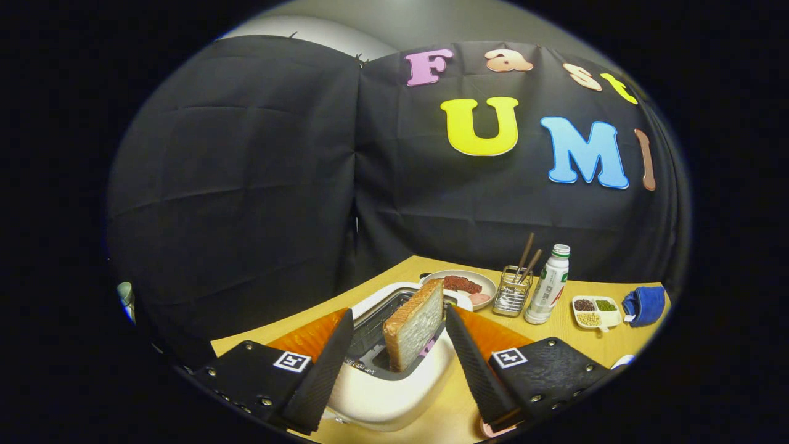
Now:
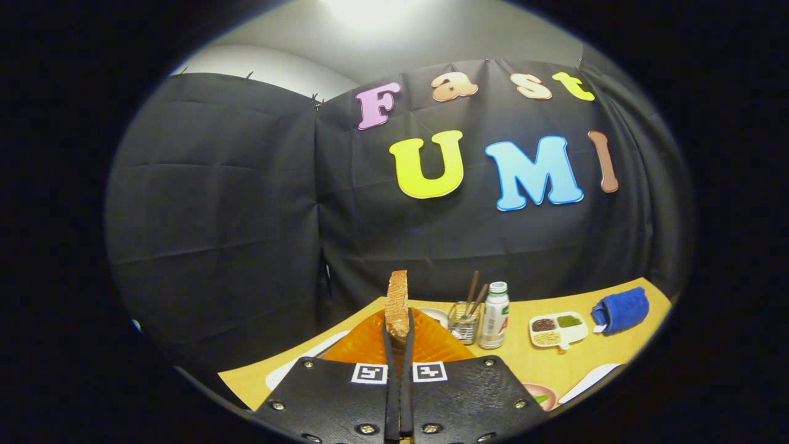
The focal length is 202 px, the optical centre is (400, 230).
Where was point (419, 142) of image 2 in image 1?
[473, 102]
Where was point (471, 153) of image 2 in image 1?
[526, 122]
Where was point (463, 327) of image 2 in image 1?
[512, 294]
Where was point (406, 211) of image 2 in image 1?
[452, 167]
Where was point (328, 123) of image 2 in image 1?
[373, 79]
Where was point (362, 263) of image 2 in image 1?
[398, 216]
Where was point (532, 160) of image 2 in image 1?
[585, 139]
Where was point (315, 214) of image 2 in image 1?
[352, 163]
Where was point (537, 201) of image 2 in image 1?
[588, 179]
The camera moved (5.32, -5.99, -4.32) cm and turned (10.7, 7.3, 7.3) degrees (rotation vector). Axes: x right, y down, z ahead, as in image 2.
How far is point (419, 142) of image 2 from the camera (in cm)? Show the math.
In image 1: (473, 102)
Lens distortion: too large to triangulate
Estimated depth ≈ 76.5 cm
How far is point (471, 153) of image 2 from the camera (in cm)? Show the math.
In image 1: (526, 122)
Lens distortion: too large to triangulate
Estimated depth ≈ 68.0 cm
